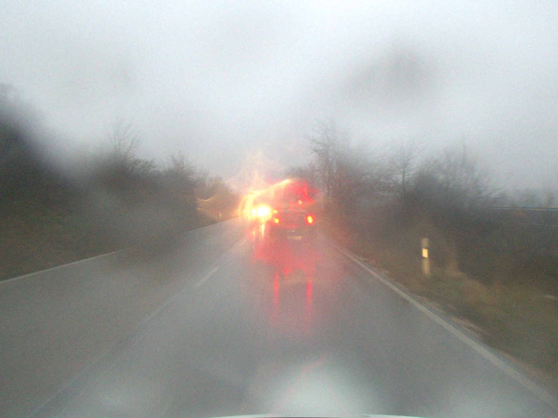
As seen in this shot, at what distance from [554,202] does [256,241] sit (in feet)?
29.9

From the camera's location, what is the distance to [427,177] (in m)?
25.5

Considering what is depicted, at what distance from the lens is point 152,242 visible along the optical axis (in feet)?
80.8

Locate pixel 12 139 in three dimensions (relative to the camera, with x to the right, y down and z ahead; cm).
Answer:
(-1103, -275, 2367)

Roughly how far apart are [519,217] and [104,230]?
20345mm

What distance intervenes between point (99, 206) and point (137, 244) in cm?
1084

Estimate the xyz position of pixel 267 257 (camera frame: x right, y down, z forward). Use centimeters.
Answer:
(-38, 152, 1856)

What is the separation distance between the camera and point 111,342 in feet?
21.5

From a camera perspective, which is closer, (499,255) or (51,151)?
(499,255)

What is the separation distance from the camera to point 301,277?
18.7 meters

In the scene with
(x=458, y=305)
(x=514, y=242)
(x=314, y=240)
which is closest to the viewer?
(x=458, y=305)

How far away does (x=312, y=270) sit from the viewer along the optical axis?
18572 millimetres

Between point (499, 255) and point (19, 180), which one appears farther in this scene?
point (19, 180)

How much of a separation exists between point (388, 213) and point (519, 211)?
14.7m

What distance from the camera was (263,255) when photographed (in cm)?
1872

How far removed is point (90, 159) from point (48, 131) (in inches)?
123

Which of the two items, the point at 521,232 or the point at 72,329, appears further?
the point at 521,232

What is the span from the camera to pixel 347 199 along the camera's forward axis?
47.5 meters

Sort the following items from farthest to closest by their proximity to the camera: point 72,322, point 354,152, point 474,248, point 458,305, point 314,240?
point 354,152 > point 314,240 > point 474,248 > point 458,305 > point 72,322

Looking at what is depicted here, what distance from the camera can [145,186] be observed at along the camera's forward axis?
45109mm

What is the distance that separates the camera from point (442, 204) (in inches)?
805

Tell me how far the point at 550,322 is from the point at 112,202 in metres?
31.4

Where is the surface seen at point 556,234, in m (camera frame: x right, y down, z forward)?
(6.86, 0.60, 13.73)
